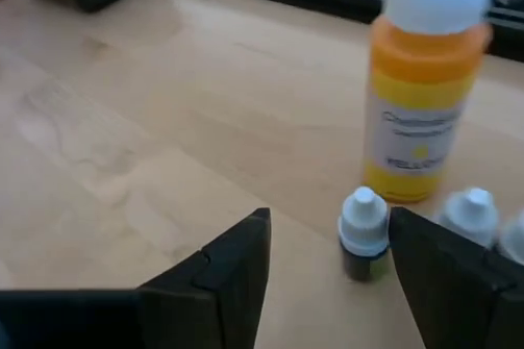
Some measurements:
1. Looking at the image, how far left or right of the fingertips is the orange bottle at (x=420, y=98)?
0.028 m right
2. Where is the orange bottle at (x=420, y=98) vertically relative to where my hand is pointing, in the wrist camera image?
0.038 m up
3. Report the depth value at the orange bottle at (x=420, y=98).
0.105 m
